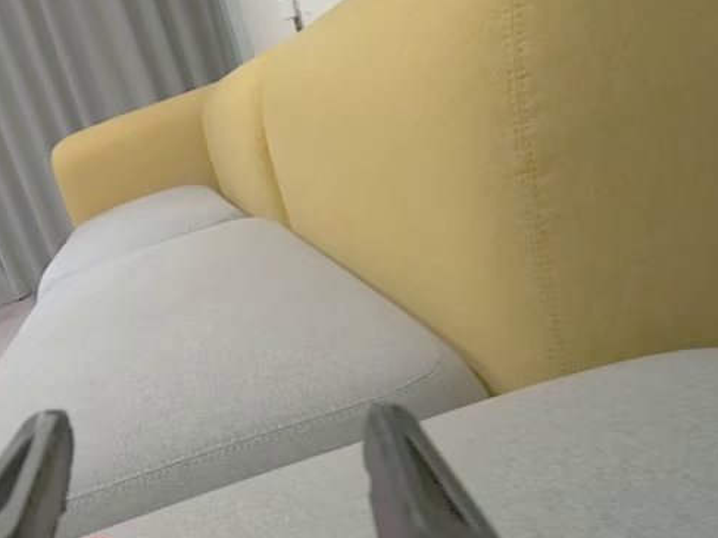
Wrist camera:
> Can you tell how far the spot at x=274, y=318 is from the camera (m)? Return JSON.
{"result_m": 0.795}
> Can you tell how far the spot at x=520, y=68 is from the camera (m)? Return JSON.
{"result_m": 0.573}
> Can you tell how far the spot at x=584, y=309 is from the camera (m)? Return JSON.
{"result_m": 0.605}
> Can you tell how far the spot at x=144, y=75 is from the camera (m)? Return JSON.
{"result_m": 3.489}
> Can you tell how far the spot at x=593, y=74 is from the camera (m)? Return JSON.
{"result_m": 0.565}
> Can you tell how far the spot at x=381, y=177 is from the camera (m)? Return JSON.
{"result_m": 0.850}
> Please tell me the depth of the spot at x=433, y=500 as seen from the camera. Measure in m. Return JSON.
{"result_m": 0.092}
